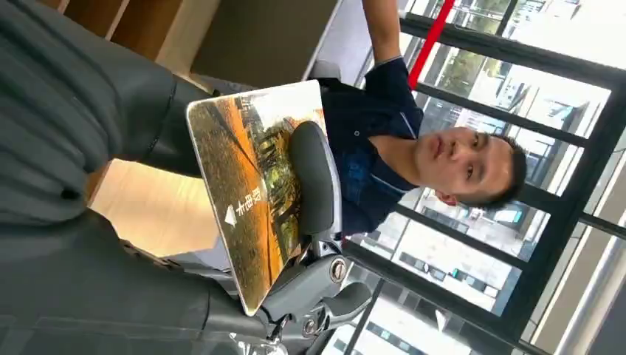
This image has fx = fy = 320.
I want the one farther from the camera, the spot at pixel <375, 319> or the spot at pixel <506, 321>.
The spot at pixel <375, 319>
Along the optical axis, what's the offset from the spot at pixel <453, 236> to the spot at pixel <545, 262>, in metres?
Approximately -0.4 metres
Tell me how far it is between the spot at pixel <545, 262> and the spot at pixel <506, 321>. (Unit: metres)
Approximately 0.6 metres
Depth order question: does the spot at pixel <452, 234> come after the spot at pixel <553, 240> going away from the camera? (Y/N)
Y
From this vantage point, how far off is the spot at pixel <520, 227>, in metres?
Approximately 2.8 metres
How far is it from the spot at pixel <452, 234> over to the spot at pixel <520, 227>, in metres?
Approximately 0.6 metres
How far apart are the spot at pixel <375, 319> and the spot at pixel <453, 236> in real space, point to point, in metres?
Approximately 1.2 metres
